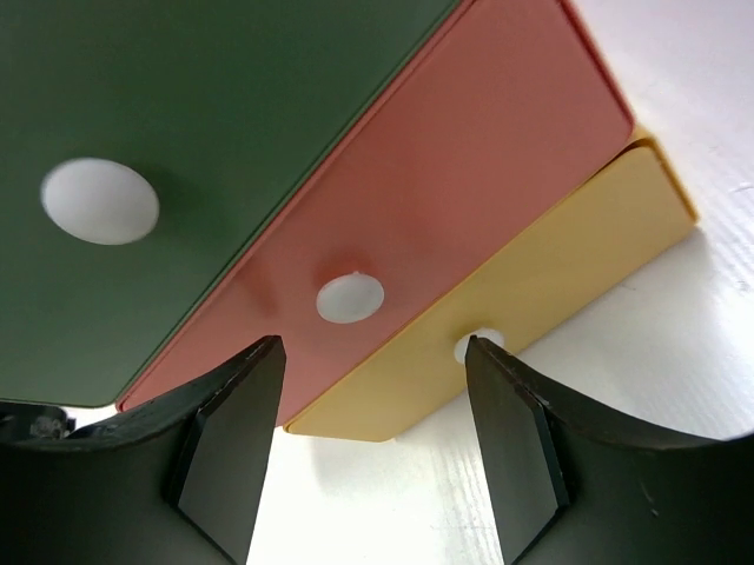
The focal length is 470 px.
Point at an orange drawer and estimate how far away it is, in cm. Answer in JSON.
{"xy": [503, 114], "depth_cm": 11.1}
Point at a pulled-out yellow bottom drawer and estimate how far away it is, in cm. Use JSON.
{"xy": [632, 211], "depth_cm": 15.7}
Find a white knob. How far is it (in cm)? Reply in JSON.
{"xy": [98, 200], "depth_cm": 9.7}
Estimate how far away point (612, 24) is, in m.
0.244
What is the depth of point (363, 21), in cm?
8.9
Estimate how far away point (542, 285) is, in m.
0.177
